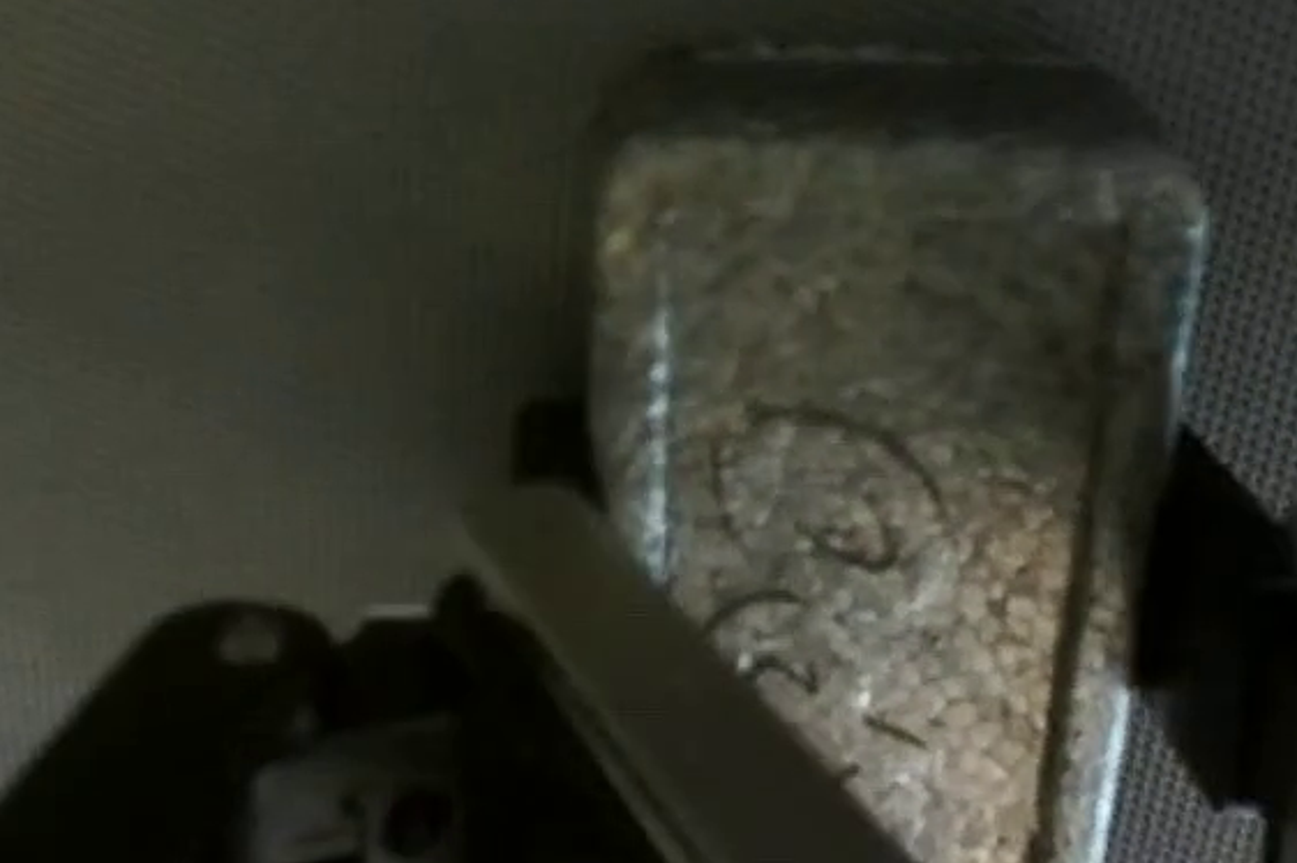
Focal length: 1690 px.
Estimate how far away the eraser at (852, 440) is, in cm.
14.0
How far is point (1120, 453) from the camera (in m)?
0.138
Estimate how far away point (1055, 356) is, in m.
0.135
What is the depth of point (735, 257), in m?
0.134
